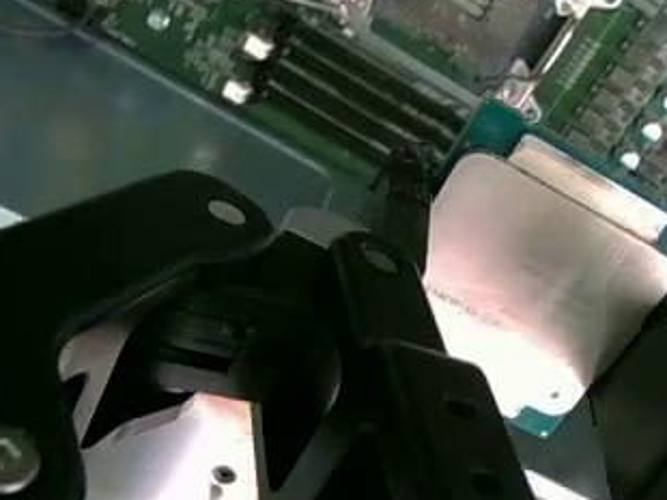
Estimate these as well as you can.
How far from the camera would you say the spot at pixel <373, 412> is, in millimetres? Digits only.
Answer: 85
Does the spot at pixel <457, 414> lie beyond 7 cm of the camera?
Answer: Yes.
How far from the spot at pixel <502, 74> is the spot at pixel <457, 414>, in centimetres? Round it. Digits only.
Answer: 28
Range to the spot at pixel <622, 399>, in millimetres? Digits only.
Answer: 138
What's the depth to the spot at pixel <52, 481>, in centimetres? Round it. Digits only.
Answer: 7
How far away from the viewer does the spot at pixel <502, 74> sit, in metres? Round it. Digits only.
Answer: 0.34
